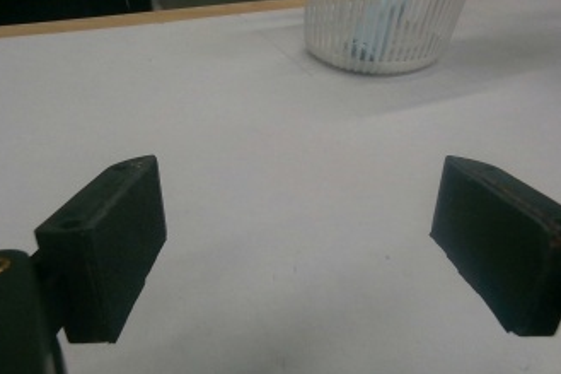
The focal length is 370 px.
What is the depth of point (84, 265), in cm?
6.9
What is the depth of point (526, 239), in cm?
7.9
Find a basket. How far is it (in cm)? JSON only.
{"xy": [381, 36], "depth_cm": 27.1}
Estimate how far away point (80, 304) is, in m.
0.071
